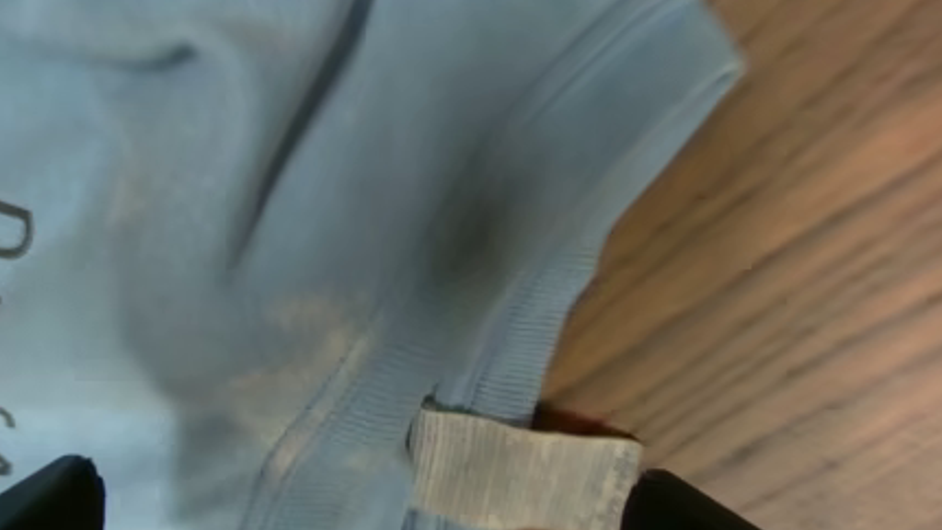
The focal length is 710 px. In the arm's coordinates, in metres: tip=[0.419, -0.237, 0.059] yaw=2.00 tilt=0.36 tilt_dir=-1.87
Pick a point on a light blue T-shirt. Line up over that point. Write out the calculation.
Light blue T-shirt: at (174, 134)
Going straight down, the gripper lands at: (436, 349)
Gap right in the image ≈ -0.053 m
Gap up in the image ≈ 0.044 m
Image right, in the arm's axes = (cos(yaw), sin(yaw)) = (cos(2.00), sin(2.00)) = (-0.416, 0.909)
Image up, in the arm's axes = (-sin(yaw), cos(yaw)) = (-0.909, -0.416)
Move = gap right × image right + gap up × image up = -0.053 × (-0.416, 0.909) + 0.044 × (-0.909, -0.416) = (-0.018, -0.066) m
Goal = tip + move = (0.419, -0.237) + (-0.018, -0.066) = (0.401, -0.303) m
Distance to move = √((-0.018)² + (-0.066)²) = 0.068 m
Lined up already (within 0.02 m)? 0.068 ≥ 0.02, so no
